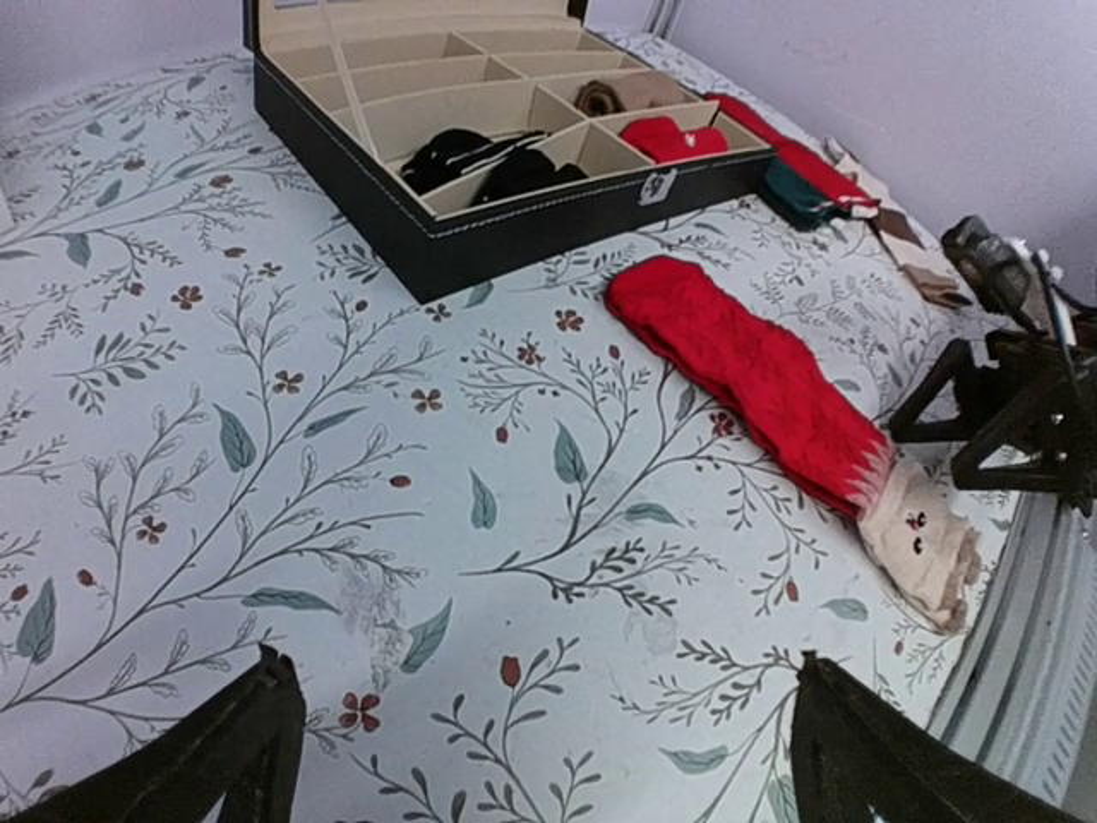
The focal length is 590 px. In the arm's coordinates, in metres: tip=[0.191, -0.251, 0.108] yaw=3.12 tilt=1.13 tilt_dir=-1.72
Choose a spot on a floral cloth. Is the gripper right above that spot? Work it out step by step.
Floral cloth: at (545, 590)
Going straight down, the gripper lands at: (462, 744)
Offset right in the picture ≈ 0.028 m
Offset up in the picture ≈ 0.060 m
Picture right, in the arm's axes = (cos(yaw), sin(yaw)) = (cos(3.12), sin(3.12)) = (-1.000, 0.022)
Picture up, in the arm's axes = (-sin(yaw), cos(yaw)) = (-0.022, -1.000)
Move = offset right * picture right + offset up * picture up = 0.028 * (-1.000, 0.022) + 0.060 * (-0.022, -1.000) = (-0.029, -0.059) m
Goal = tip + move = (0.191, -0.251) + (-0.029, -0.059) = (0.162, -0.310) m
Length of the move = sqrt((-0.029)^2 + (-0.059)^2) = 0.066 m
Lined up (within 0.02 m)? 0.066 >= 0.02, so no
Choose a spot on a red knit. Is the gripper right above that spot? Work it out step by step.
Red knit: at (748, 360)
Going straight down, the gripper lands at: (462, 744)
Offset right in the picture ≈ 0.131 m
Offset up in the picture ≈ 0.183 m
Picture right, in the arm's axes = (cos(yaw), sin(yaw)) = (cos(3.12), sin(3.12)) = (-1.000, 0.022)
Picture up, in the arm's axes = (-sin(yaw), cos(yaw)) = (-0.022, -1.000)
Move = offset right * picture right + offset up * picture up = 0.131 * (-1.000, 0.022) + 0.183 * (-0.022, -1.000) = (-0.135, -0.180) m
Goal = tip + move = (0.191, -0.251) + (-0.135, -0.180) = (0.056, -0.431) m
Length of the move = sqrt((-0.135)^2 + (-0.180)^2) = 0.225 m
Lined up (within 0.02 m)? 0.225 >= 0.02, so no
